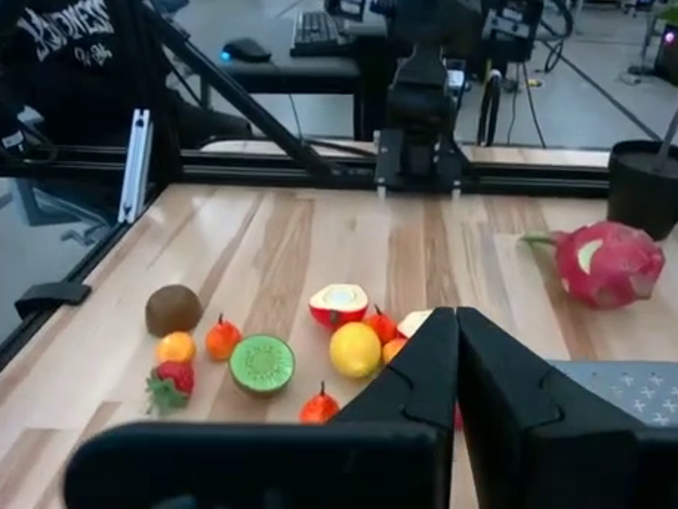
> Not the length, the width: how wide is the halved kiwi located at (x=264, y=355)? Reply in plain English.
For the halved kiwi located at (x=264, y=355), the width is 5.0 centimetres.
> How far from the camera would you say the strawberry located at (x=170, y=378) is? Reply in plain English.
In this image, the depth of the strawberry located at (x=170, y=378) is roughly 36.8 centimetres.
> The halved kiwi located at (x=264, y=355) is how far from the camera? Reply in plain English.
From the lens, the halved kiwi located at (x=264, y=355) is about 38.8 centimetres away.
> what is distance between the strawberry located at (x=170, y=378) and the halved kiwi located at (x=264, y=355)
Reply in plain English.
The Euclidean distance from the strawberry located at (x=170, y=378) to the halved kiwi located at (x=264, y=355) measures 7.0 centimetres.
